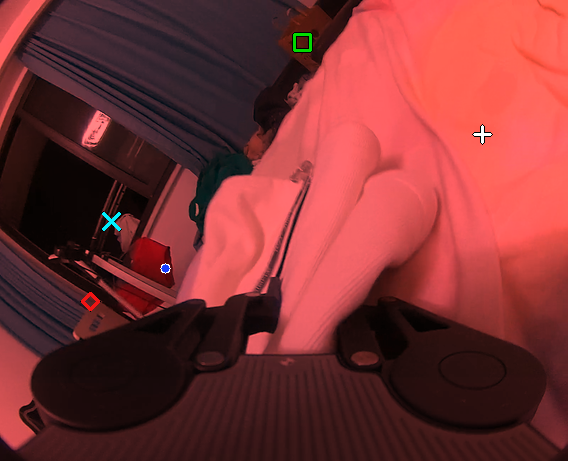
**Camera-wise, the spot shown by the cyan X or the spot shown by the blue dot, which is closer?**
the spot shown by the blue dot

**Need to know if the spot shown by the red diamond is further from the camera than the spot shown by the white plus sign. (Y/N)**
Y

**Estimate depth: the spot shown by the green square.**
approx. 119 cm

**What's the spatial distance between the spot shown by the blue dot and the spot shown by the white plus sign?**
approx. 130 cm

